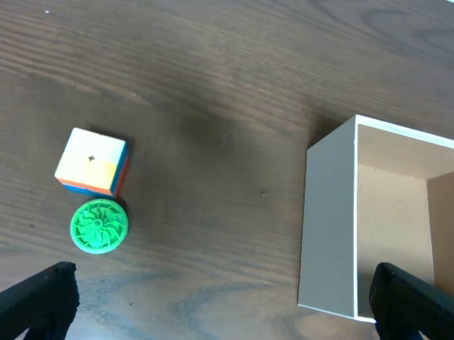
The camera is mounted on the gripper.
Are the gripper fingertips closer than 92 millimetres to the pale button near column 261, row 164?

I can't spot any pale button.

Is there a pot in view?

nope

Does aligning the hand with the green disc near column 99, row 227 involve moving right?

nope

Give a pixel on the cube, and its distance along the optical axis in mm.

column 92, row 161, 279 millimetres

